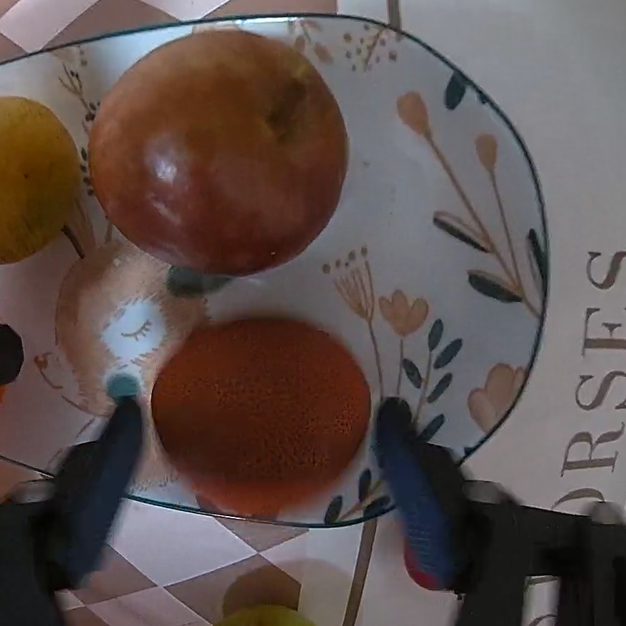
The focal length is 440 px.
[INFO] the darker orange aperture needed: 5.2 cm
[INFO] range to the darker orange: 9.5 cm
